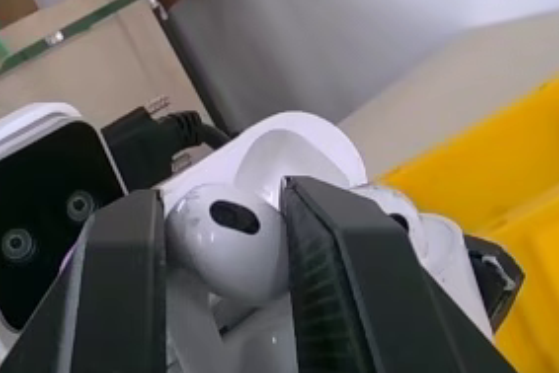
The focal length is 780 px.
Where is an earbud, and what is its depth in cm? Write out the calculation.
Pixel: (224, 233)
Edges: (203, 281), (266, 203)
Span in pixels = √((266 − 203)² + (281 − 203)²) = 100 px
Real span ≈ 1.3 cm
Depth = focal length × real span ÷ span in pixels = 780 × 1.3 ÷ 100 = 10.1 cm
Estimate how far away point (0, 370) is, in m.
0.068
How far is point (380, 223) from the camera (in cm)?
8.0
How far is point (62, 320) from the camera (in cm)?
7.0
